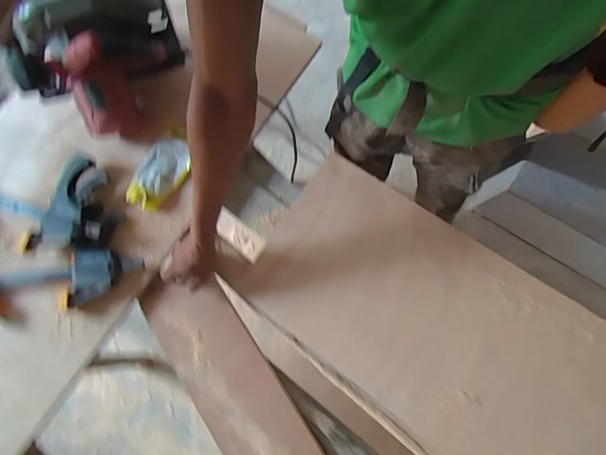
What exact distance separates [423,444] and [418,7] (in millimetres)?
630

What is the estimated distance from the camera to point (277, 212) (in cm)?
68.0

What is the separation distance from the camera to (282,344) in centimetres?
123.6

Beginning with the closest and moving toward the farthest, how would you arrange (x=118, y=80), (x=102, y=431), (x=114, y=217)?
(x=118, y=80) < (x=114, y=217) < (x=102, y=431)

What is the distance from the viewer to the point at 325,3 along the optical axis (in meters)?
1.35

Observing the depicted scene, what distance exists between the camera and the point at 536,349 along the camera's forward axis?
59.7 centimetres

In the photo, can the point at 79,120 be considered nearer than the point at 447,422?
No

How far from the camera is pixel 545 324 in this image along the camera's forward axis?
60.2 centimetres

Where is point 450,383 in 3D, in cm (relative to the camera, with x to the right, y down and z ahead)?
(24.9, 26.4, 59.8)

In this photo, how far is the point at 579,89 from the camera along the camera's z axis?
476 millimetres

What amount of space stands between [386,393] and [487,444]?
17.5 cm

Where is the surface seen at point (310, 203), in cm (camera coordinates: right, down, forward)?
(1.4, -4.5, 66.4)

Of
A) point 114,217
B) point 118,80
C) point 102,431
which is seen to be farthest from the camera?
point 102,431

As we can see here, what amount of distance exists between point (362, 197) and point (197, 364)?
43.0 cm

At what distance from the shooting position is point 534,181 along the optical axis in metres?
1.00

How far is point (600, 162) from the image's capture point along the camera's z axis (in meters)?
1.00

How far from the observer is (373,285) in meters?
0.64

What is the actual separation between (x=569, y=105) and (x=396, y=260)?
341 millimetres

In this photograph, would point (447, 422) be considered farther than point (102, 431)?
No

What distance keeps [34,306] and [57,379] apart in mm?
140

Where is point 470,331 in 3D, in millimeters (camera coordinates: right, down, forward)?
(291, 181, 616)

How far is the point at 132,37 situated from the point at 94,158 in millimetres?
230
